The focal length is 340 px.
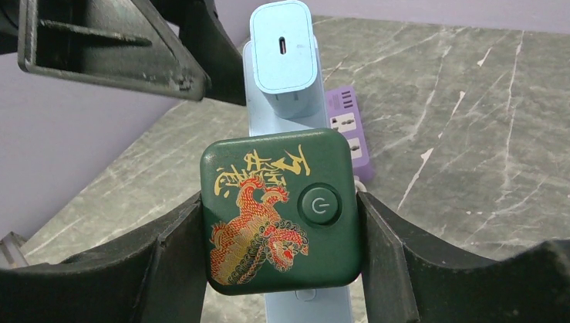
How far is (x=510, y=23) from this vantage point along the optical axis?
0.507 m

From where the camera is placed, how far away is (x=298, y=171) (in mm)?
120

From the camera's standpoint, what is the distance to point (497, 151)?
386 mm

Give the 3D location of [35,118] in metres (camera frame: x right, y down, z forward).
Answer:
(-0.400, -0.069, 0.554)

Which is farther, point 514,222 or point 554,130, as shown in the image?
point 554,130

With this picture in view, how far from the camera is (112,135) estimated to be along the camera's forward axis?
0.647 meters

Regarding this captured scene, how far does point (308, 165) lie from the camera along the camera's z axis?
120 millimetres

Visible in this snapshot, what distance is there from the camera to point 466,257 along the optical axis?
71 mm

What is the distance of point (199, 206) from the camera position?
0.404ft

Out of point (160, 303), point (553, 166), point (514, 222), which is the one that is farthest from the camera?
point (553, 166)

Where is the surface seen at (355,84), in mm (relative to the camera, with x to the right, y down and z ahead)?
(117, -127, 548)

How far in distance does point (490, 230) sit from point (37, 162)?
2.212ft

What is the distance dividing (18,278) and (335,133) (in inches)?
3.78

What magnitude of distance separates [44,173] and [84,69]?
52.7 centimetres

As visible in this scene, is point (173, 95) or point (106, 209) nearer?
point (173, 95)

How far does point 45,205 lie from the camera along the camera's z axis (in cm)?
60.6

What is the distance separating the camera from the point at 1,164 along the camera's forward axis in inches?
21.41

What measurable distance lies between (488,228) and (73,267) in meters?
0.371

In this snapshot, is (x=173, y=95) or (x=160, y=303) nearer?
(x=160, y=303)

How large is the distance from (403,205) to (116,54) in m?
0.327

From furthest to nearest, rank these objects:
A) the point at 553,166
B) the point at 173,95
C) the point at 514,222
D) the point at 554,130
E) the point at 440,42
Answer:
the point at 440,42, the point at 554,130, the point at 553,166, the point at 514,222, the point at 173,95

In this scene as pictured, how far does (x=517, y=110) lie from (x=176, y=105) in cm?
59.4

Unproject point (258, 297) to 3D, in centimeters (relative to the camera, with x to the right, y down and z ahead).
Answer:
(-2.9, 15.0, 37.5)
